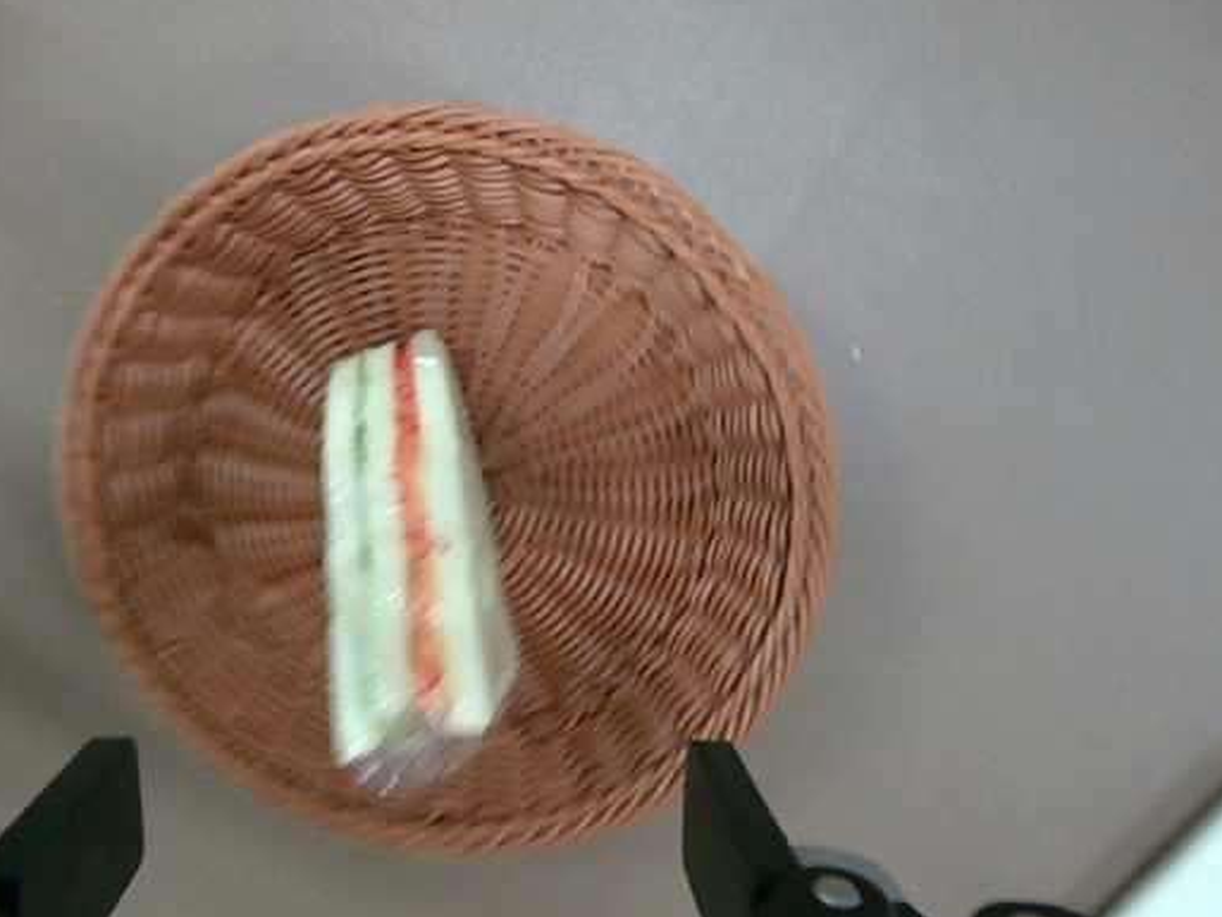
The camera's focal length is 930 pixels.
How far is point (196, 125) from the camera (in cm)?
36.9
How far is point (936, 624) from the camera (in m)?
0.390
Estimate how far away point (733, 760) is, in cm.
13.6
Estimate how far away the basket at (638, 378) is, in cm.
36.2
